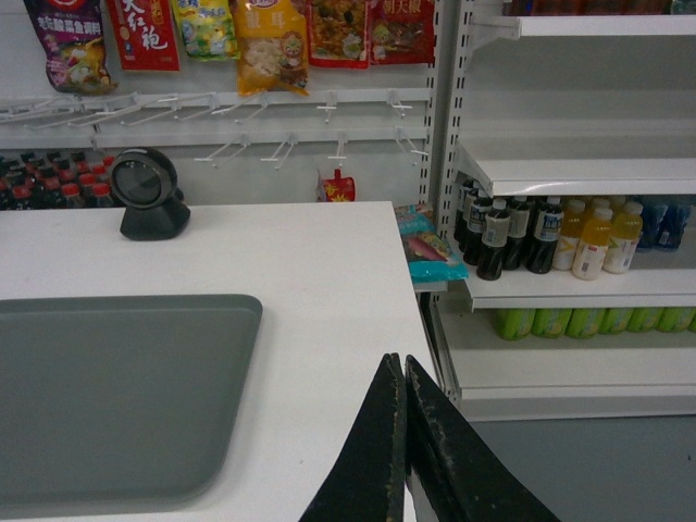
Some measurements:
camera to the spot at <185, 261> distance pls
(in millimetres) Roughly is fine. about 608 millimetres
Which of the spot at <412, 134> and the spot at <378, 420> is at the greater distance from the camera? the spot at <412, 134>
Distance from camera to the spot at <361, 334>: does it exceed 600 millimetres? no
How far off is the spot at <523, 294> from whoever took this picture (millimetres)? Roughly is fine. about 1050 millimetres
